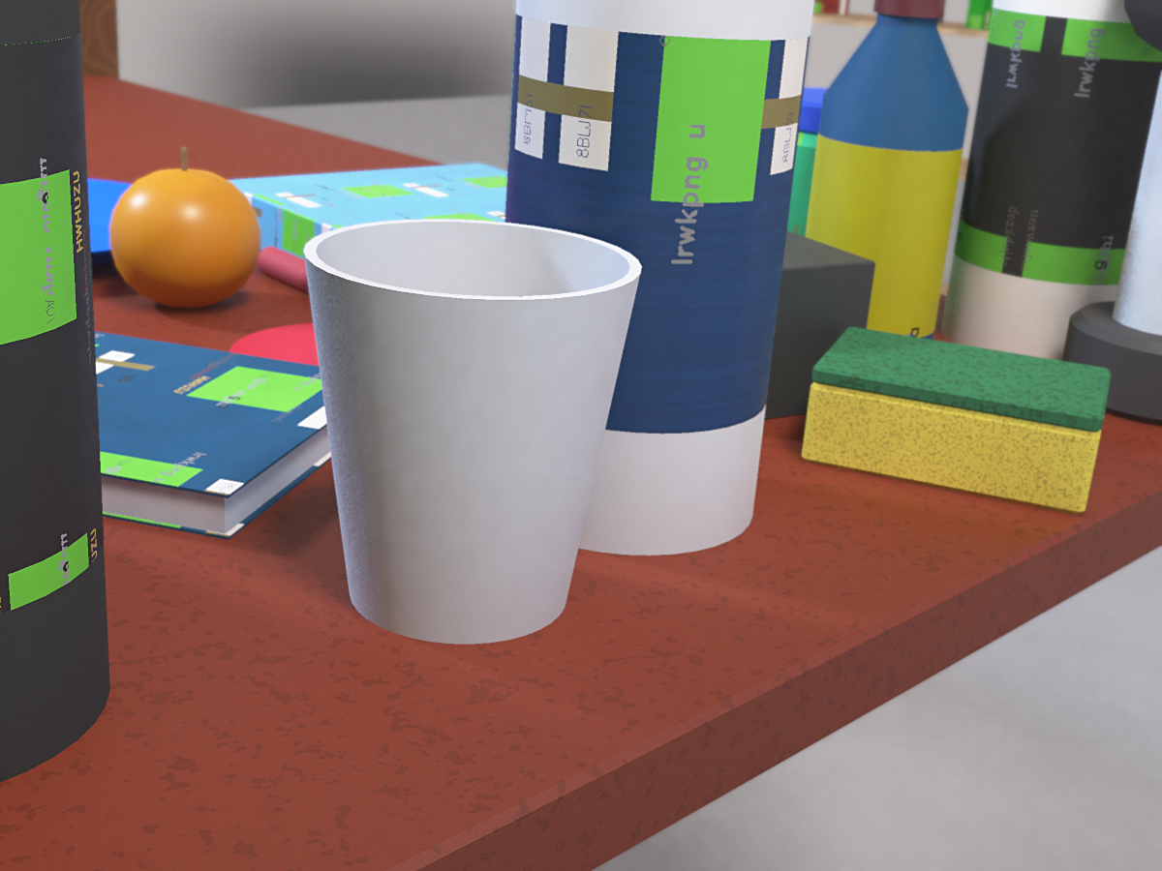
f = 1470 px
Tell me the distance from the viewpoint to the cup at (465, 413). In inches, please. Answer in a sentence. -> From the look of it, the cup at (465, 413) is 14.1 inches from the camera.
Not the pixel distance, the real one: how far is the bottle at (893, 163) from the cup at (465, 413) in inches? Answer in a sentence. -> As the crow flies, the bottle at (893, 163) to the cup at (465, 413) is 12.9 inches.
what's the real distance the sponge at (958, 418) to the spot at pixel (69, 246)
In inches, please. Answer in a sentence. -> The 3D distance between the sponge at (958, 418) and the spot at pixel (69, 246) comes to 12.5 inches.
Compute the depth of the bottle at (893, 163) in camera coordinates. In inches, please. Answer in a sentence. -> The bottle at (893, 163) has a depth from the camera of 24.5 inches.
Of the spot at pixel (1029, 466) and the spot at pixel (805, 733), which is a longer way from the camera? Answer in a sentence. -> Of the spot at pixel (1029, 466) and the spot at pixel (805, 733), the camera is farther from the spot at pixel (1029, 466).
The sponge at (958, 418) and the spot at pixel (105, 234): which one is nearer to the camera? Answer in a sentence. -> Between the spot at pixel (105, 234) and the sponge at (958, 418), the nearer to the camera turns out to be the sponge at (958, 418).
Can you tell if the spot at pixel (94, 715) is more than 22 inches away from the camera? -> No.
